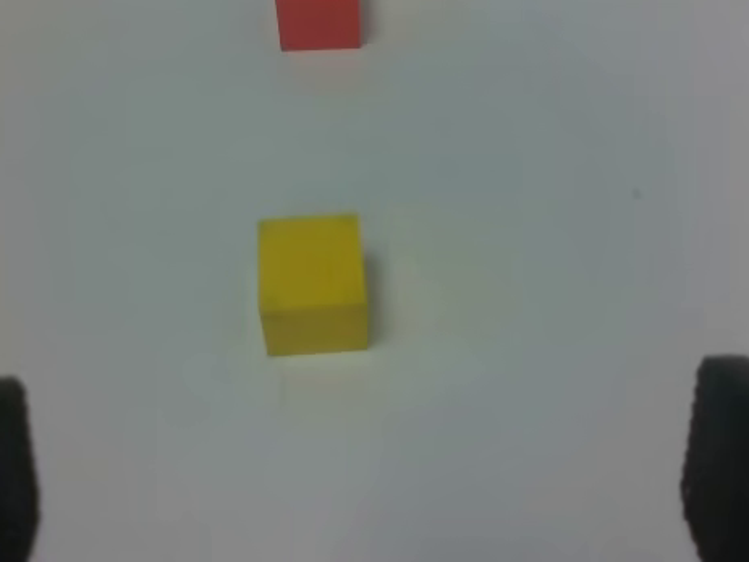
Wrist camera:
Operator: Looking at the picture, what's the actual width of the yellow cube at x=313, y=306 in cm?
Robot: about 4.0 centimetres
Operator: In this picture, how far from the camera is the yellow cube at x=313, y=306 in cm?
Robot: about 36.8 centimetres
